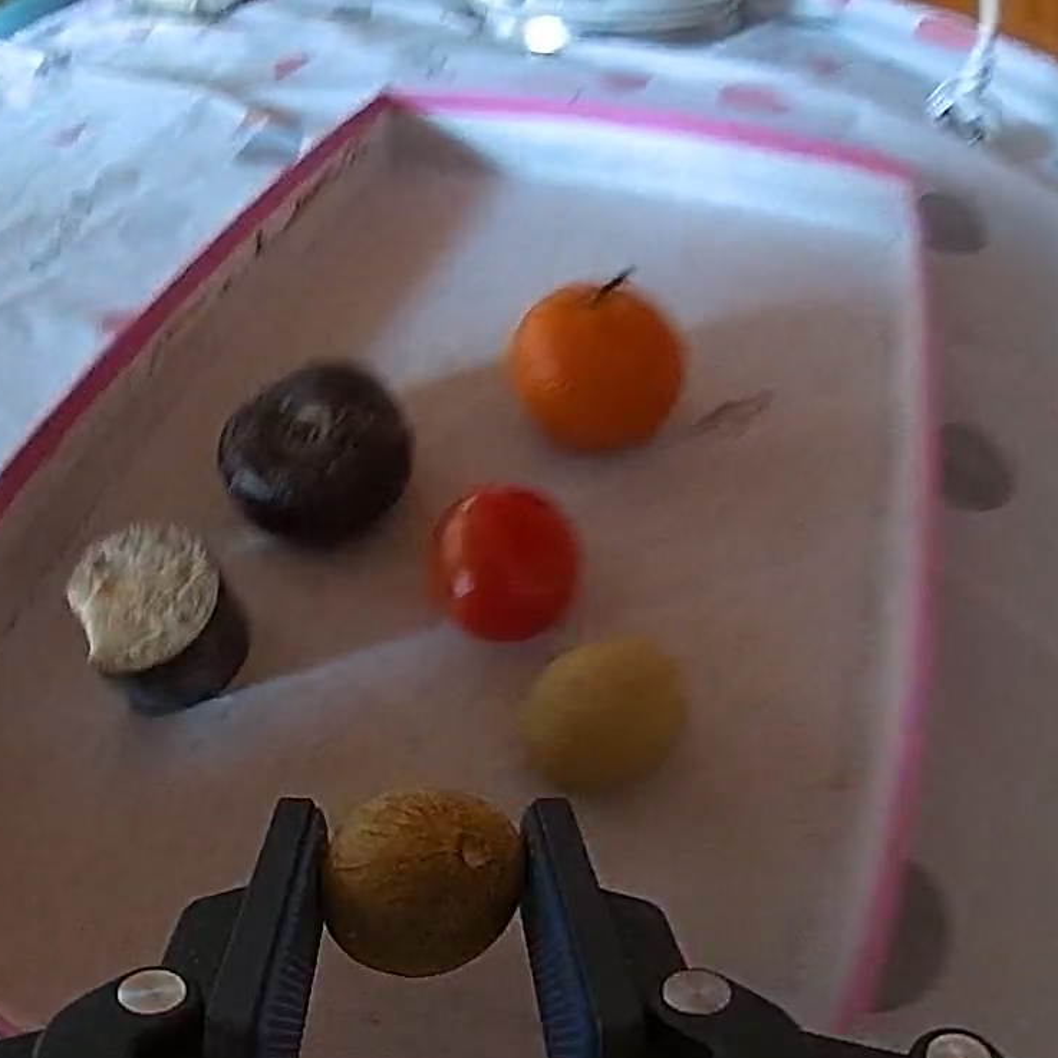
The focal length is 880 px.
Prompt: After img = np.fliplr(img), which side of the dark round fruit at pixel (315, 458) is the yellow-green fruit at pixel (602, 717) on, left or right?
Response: Left.

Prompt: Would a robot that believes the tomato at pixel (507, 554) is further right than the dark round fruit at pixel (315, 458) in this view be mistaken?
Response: No.

